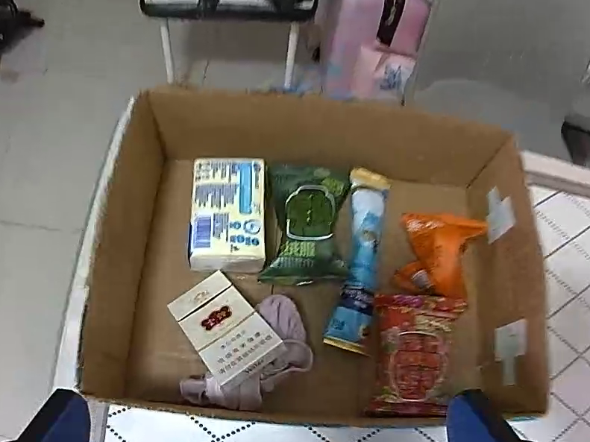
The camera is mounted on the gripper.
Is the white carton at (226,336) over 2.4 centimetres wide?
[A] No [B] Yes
B
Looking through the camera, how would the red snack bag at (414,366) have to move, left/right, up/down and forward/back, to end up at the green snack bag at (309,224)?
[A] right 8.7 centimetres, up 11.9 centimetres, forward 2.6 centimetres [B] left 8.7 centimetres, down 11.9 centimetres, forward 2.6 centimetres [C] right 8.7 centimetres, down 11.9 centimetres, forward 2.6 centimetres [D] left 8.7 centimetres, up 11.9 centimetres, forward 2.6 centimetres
D
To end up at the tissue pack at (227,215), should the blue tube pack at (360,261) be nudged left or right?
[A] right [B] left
B
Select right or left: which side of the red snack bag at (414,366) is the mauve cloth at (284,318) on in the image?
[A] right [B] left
B
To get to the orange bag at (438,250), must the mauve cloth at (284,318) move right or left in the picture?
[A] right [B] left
A
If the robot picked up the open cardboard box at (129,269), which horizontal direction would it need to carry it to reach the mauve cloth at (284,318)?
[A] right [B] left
A
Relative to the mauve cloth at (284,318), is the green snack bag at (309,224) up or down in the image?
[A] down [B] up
B
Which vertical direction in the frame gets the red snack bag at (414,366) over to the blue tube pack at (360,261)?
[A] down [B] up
B
